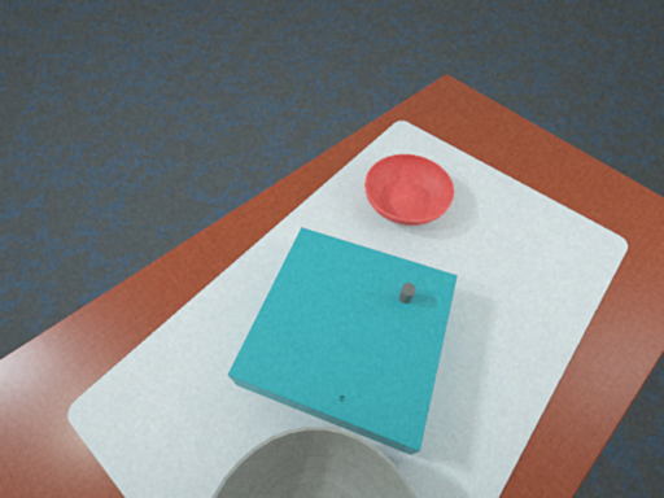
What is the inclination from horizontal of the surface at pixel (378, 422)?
0°
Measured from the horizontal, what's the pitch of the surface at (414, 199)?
0°
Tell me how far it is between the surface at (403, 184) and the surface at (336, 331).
10.5 in
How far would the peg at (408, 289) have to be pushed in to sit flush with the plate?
0.8 in
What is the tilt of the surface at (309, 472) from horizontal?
37°
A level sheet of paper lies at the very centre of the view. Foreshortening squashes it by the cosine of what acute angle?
32°
